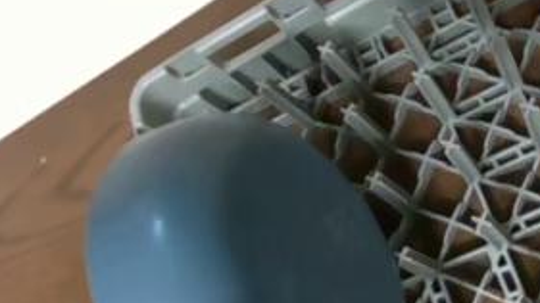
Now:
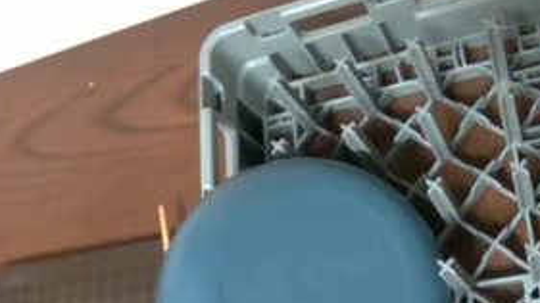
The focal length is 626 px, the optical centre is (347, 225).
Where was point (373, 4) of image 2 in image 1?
[282, 20]
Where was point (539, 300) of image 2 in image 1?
[506, 266]
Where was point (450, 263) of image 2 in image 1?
[406, 252]
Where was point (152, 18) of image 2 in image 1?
[86, 82]
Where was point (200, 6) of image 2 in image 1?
[129, 60]
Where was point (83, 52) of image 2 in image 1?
[29, 131]
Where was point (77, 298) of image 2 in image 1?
out of view
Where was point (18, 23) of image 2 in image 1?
out of view
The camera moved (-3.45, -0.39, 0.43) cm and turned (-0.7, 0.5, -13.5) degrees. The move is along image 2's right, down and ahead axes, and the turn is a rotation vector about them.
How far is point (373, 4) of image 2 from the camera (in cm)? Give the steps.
Match in image 1: (282, 20)
Lens distortion: small
Without the rotation = (282, 20) rotated by (0.7, -0.5, 13.5) degrees = (327, 1)
Shift in x = 327 - 373 = -46 px
Pixels from centre = 327 - 347 = -20 px
Depth = (focal length · move right - pixels from centre · move ahead) / shift = (626 · (-3.45) - (-20) · 0.43) / (-46) = (-2159.7 - (-8.6)) / (-46) = -2151.1 / (-46) = 46.8 cm
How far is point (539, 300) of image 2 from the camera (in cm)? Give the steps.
Match in image 1: (506, 266)
Lens distortion: small
Without the rotation = (506, 266) rotated by (0.7, -0.5, 13.5) degrees = (487, 294)
Shift in x = 487 - 539 = -52 px
Pixels from centre = 487 - 347 = 140 px
Depth = (focal length · move right - pixels from centre · move ahead) / shift = (626 · (-3.45) - 140 · 0.43) / (-52) = (-2159.7 - 60.2) / (-52) = -2219.9 / (-52) = 42.7 cm
